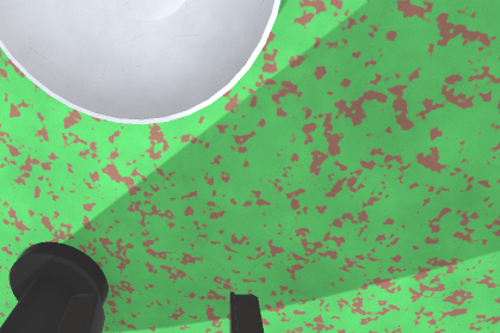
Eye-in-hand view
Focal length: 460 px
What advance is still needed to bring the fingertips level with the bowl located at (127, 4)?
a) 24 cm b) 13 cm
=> a
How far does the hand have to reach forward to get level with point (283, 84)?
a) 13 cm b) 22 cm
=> b
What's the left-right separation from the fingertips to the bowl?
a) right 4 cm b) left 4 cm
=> b
